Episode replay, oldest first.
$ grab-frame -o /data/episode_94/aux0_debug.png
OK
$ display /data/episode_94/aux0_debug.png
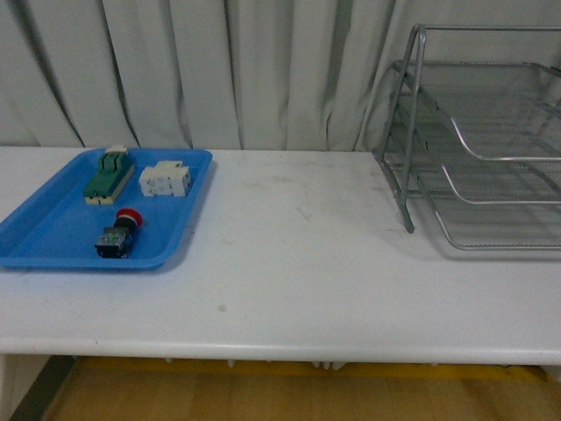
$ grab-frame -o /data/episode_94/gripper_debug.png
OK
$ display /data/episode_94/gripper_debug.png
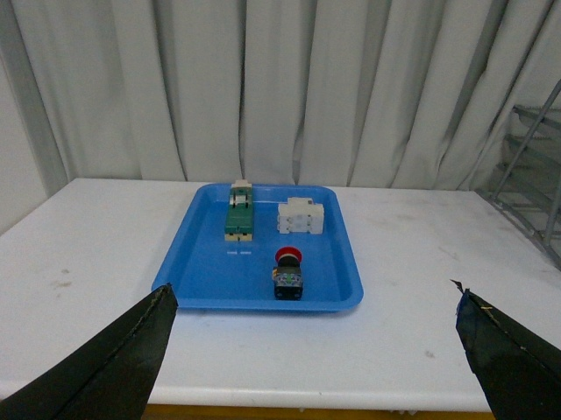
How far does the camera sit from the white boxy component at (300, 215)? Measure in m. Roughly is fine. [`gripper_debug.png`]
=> 0.58 m
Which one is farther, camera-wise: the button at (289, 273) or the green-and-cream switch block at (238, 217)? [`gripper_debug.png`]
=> the green-and-cream switch block
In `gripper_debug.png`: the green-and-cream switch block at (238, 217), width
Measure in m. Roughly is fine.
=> 0.04 m
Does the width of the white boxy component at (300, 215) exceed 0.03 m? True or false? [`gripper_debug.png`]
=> true
